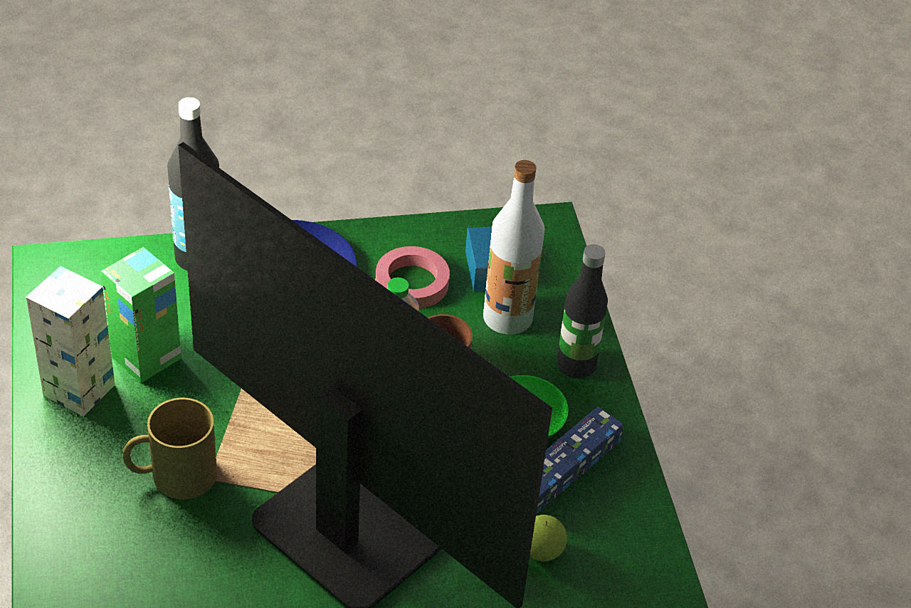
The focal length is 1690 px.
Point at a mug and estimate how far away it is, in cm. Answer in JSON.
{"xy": [178, 462], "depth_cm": 224.2}
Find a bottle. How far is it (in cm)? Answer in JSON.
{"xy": [514, 258], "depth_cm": 244.1}
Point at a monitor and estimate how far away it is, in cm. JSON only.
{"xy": [361, 404], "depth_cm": 206.0}
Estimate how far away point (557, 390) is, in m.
2.434
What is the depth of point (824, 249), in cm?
395.6
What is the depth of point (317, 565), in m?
2.223
